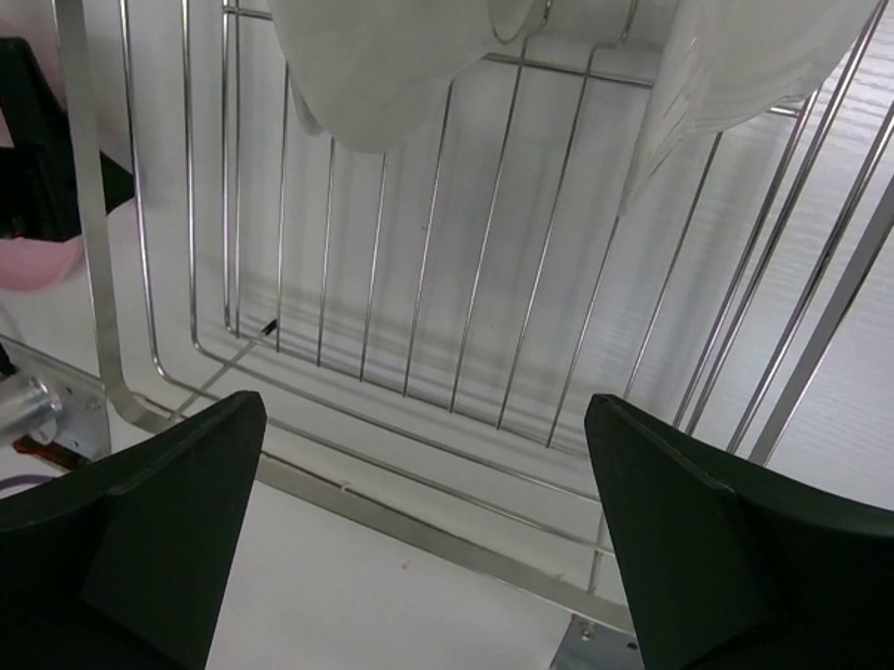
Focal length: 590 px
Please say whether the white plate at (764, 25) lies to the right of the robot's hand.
Yes
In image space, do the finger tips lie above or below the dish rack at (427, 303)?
Below
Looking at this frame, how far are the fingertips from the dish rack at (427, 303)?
0.199 metres
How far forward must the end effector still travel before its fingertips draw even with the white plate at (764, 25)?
0.049 metres
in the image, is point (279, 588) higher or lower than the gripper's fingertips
Lower
